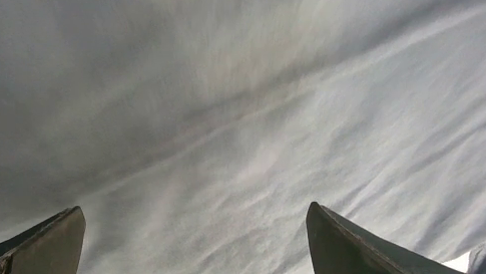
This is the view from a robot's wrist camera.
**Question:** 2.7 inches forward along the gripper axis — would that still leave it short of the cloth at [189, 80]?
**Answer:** no

